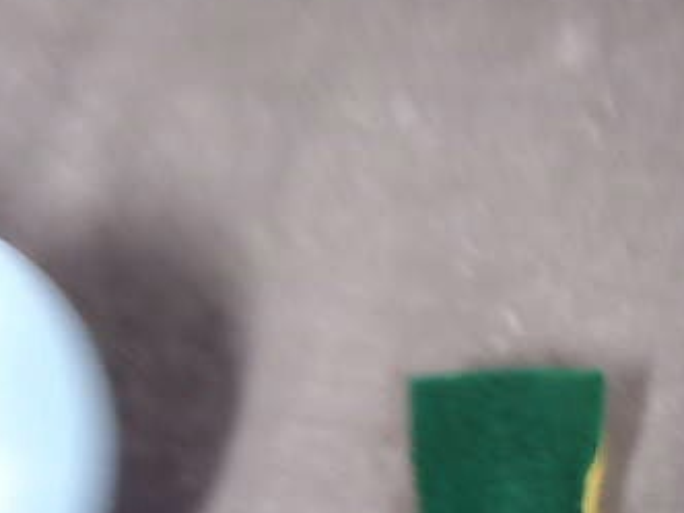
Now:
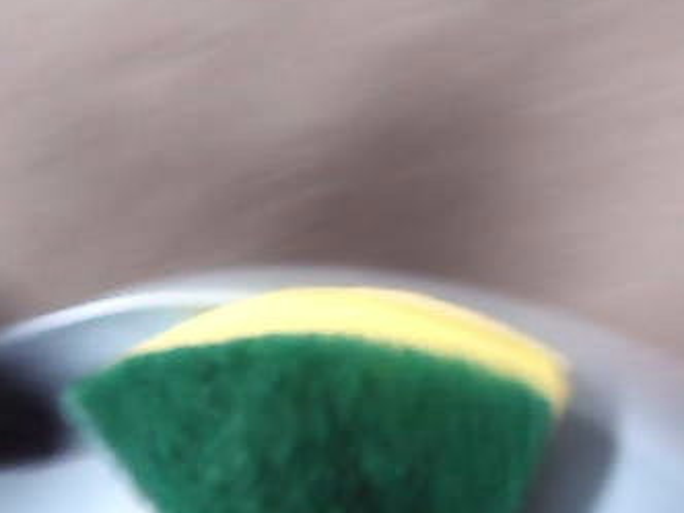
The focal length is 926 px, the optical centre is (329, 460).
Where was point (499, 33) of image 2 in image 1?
[66, 206]
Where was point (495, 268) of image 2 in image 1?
[92, 340]
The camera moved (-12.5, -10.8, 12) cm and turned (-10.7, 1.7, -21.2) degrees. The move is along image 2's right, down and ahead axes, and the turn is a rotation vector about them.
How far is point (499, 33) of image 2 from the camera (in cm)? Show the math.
In image 1: (66, 206)
Lens distortion: small
Corrected for the turn = (66, 206) rotated by (10.7, -1.7, 21.2) degrees = (167, -85)
Disparity in x = 167 − 499 = -332 px
Pixels from centre = 167 − 329 = -162 px
Depth = (focal length × move right − pixels from centre × move ahead) ÷ disparity = (926 × (-12.5) − (-162) × 12) ÷ (-332) = (-11575 − (-1944)) ÷ (-332) = -9631 ÷ (-332) = 29.0 cm
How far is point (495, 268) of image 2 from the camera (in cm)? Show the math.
In image 1: (92, 340)
Lens distortion: small
Corrected for the turn = (92, 340) rotated by (10.7, -1.7, 21.2) degrees = (146, 71)
Disparity in x = 146 − 495 = -349 px
Pixels from centre = 146 − 329 = -183 px
Depth = (focal length × move right − pixels from centre × move ahead) ÷ disparity = (926 × (-12.5) − (-183) × 12) ÷ (-349) = (-11575 − (-2196)) ÷ (-349) = -9379 ÷ (-349) = 26.9 cm
